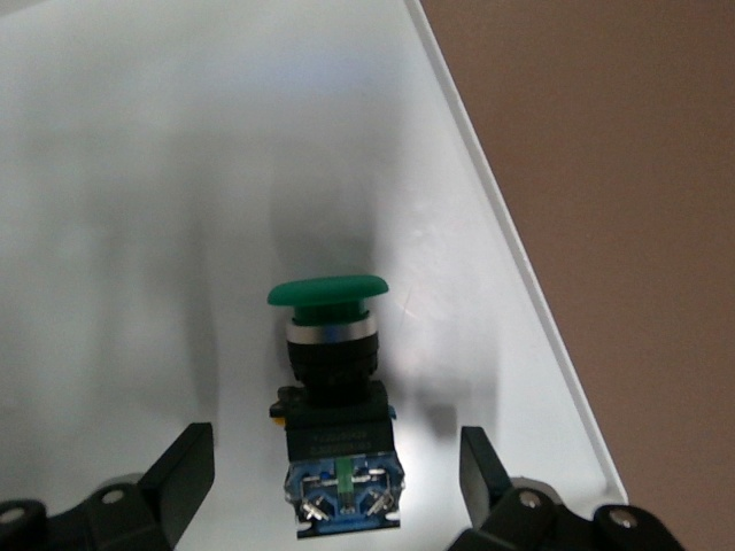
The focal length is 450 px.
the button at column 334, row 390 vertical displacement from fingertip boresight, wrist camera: up 26mm
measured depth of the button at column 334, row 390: 142mm
